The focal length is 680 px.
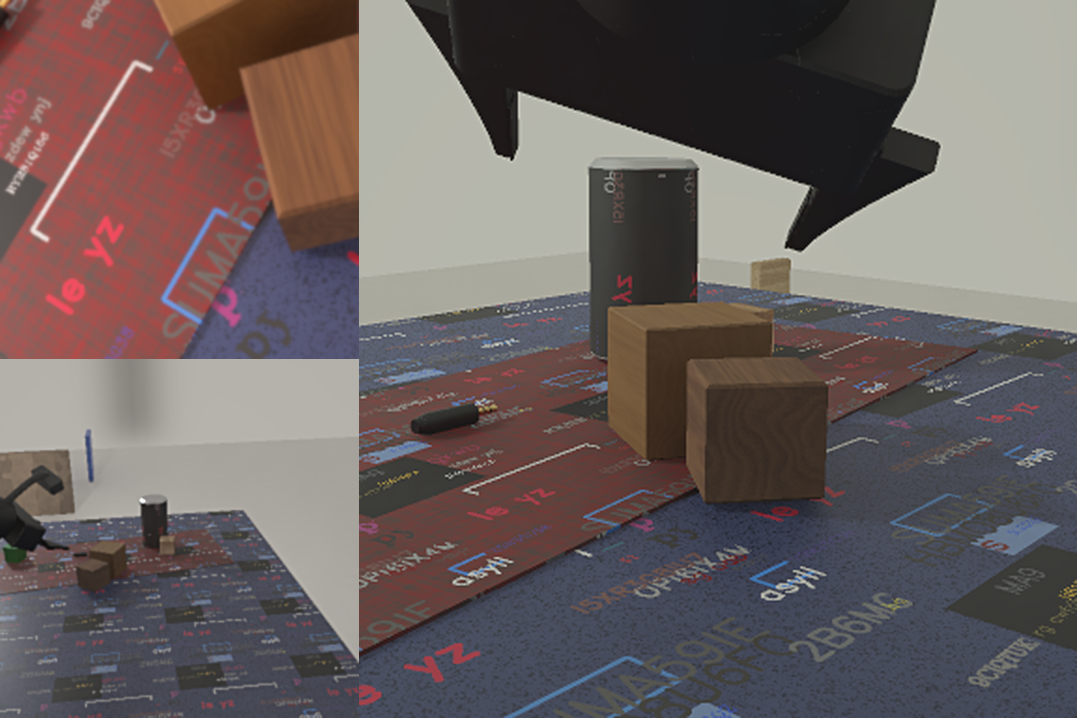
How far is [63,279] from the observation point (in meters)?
0.251

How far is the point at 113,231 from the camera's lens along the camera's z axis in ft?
0.827

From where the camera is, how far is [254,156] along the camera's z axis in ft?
0.815

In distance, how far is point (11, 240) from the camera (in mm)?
261

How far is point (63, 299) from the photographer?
24.9 cm
